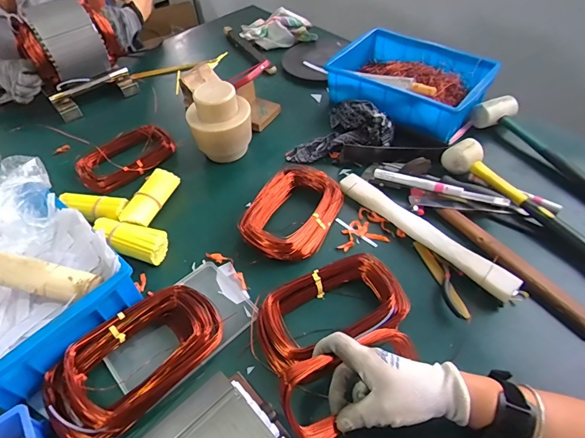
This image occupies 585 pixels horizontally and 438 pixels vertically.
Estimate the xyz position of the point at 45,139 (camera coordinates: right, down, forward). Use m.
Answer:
(-0.515, -0.166, 0.791)

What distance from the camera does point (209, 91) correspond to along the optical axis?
642 millimetres

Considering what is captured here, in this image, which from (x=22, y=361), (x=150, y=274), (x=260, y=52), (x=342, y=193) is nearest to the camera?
(x=22, y=361)

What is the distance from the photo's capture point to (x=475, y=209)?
62.1cm

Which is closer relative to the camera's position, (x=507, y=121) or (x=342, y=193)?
(x=342, y=193)

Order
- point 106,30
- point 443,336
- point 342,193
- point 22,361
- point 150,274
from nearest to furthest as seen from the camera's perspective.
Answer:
point 22,361 → point 443,336 → point 150,274 → point 342,193 → point 106,30

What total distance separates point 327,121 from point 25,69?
25.02 inches

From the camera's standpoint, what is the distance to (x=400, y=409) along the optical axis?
14.26 inches

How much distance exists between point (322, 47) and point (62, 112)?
2.115 feet

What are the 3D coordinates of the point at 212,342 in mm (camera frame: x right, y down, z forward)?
(-102, 157, 481)

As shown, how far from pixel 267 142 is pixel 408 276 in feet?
1.371

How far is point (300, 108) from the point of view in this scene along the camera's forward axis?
843mm

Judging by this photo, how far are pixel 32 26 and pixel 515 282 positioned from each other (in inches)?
37.46

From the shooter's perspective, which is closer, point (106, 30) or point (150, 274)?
point (150, 274)

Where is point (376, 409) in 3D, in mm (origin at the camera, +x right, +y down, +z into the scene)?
(82, 185, 368)

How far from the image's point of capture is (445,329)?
1.607 feet

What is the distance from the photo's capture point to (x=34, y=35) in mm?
738

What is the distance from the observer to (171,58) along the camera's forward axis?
121.3cm

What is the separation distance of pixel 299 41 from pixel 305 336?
2.669ft

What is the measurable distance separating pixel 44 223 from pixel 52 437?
0.271 metres

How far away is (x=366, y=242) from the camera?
58.6cm

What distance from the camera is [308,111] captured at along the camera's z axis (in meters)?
0.838

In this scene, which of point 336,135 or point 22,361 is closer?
point 22,361
